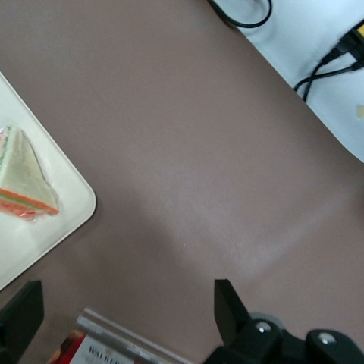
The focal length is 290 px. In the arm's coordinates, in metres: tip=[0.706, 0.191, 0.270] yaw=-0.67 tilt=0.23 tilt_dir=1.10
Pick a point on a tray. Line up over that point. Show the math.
Tray: at (74, 190)
Going straight down, the gripper lands at: (154, 237)
Offset right in the picture ≈ -0.117 m
Offset up in the picture ≈ 0.071 m
Picture right, in the arm's axes = (cos(yaw), sin(yaw)) = (cos(-0.67), sin(-0.67)) = (0.784, -0.621)
Picture up, in the arm's axes = (-sin(yaw), cos(yaw)) = (0.621, 0.784)
Move = offset right × picture right + offset up × picture up = -0.117 × (0.784, -0.621) + 0.071 × (0.621, 0.784) = (-0.048, 0.128) m
Goal = tip + move = (0.706, 0.191) + (-0.048, 0.128) = (0.658, 0.319) m
Length of the move = √((-0.048)² + 0.128²) = 0.137 m
Already lined up (within 0.02 m)? 0.137 ≥ 0.02, so no
